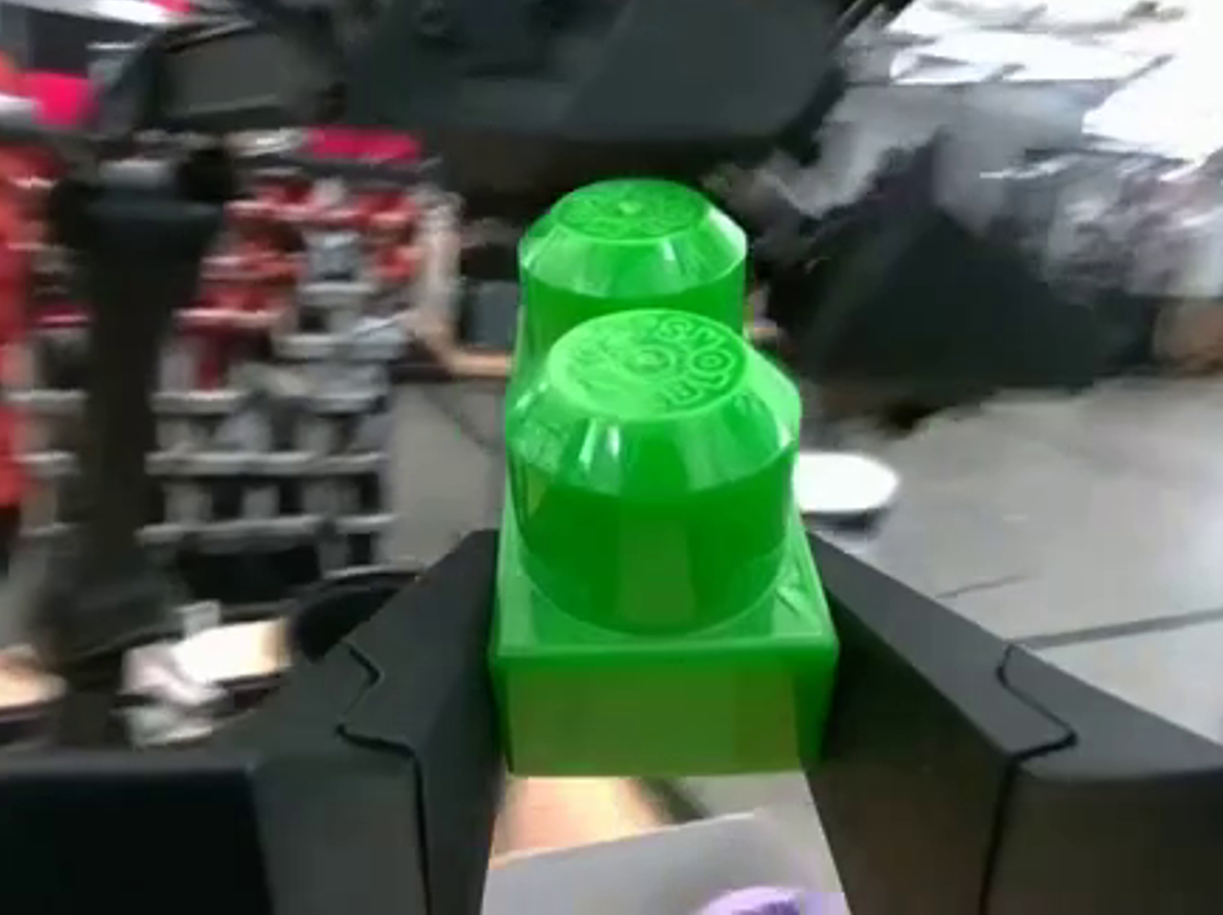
Based on the photo, the length of the green brick at (656, 563) is estimated at 6 centimetres.
